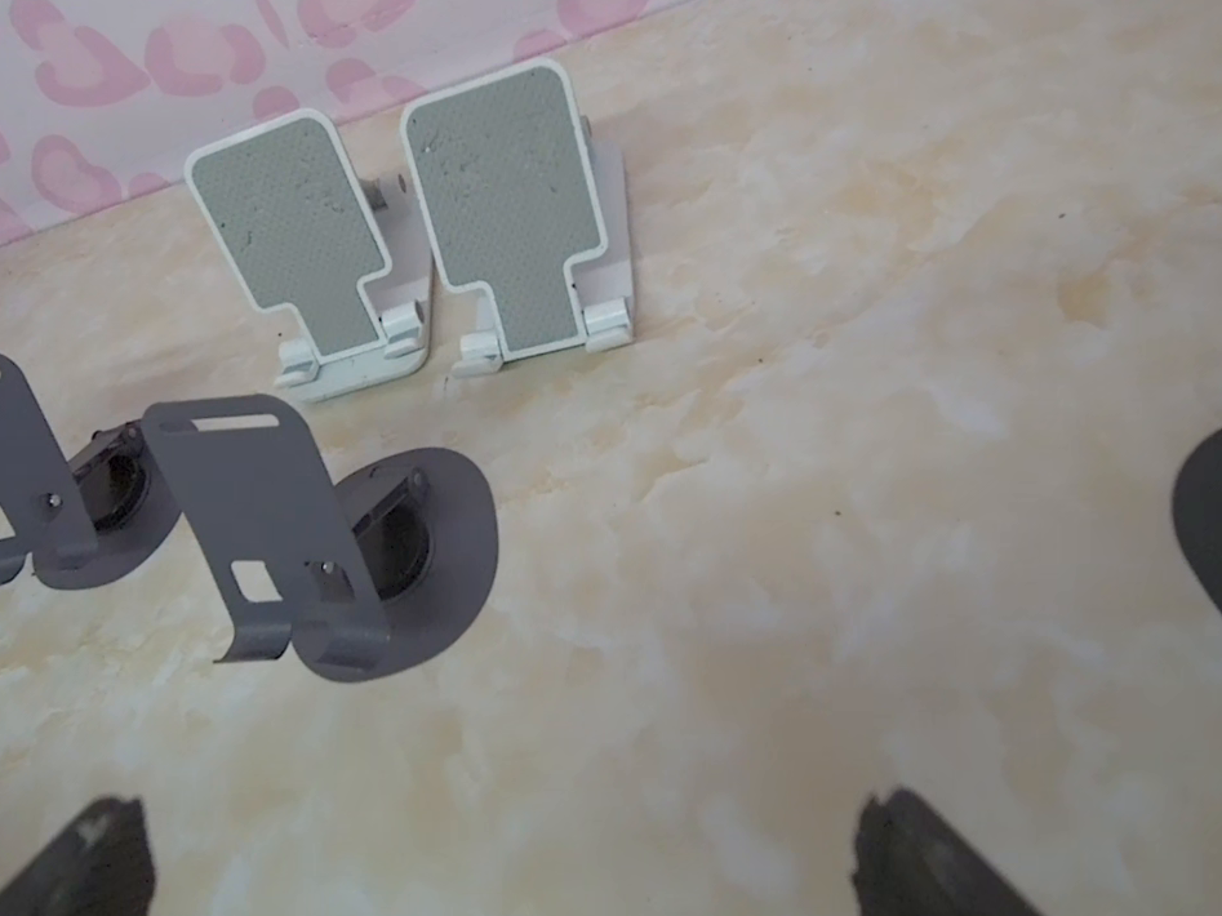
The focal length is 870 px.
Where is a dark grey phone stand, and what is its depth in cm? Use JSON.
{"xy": [351, 569], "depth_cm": 24.8}
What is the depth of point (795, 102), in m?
0.38
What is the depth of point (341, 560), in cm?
24.8
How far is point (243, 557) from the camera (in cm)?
26.3
